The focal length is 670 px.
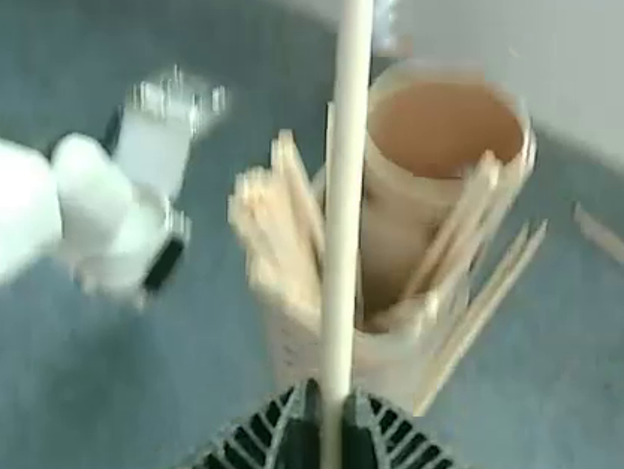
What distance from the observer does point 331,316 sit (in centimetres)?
12.6

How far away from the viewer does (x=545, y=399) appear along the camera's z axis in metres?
0.405

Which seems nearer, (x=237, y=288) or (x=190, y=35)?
(x=237, y=288)

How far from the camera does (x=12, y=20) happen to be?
0.610 metres

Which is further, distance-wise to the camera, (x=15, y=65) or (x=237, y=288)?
(x=15, y=65)

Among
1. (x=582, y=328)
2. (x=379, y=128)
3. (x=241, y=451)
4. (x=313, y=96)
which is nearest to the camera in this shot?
(x=241, y=451)

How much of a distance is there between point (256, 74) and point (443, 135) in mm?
265

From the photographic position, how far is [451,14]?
0.524 m

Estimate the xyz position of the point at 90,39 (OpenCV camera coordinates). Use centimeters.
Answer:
(-18.2, -16.1, 59.6)

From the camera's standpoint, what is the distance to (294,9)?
61.8 centimetres

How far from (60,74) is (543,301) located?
416 mm

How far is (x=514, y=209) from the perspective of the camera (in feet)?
1.635

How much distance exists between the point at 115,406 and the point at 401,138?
0.747 ft

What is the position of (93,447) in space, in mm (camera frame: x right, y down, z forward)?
(-123, 121, 393)

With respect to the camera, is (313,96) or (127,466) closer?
(127,466)

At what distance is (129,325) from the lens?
43.8cm

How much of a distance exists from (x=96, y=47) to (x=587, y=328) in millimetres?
448

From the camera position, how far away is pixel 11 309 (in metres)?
0.447

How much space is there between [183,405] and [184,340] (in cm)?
4.3

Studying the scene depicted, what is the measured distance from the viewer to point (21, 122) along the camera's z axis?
1.780 feet

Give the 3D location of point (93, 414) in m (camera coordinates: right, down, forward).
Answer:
(-0.126, 0.105, 0.404)

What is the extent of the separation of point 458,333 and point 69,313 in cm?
25.0

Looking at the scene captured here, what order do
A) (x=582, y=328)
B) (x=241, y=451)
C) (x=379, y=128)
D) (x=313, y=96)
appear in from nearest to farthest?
(x=241, y=451) < (x=379, y=128) < (x=582, y=328) < (x=313, y=96)
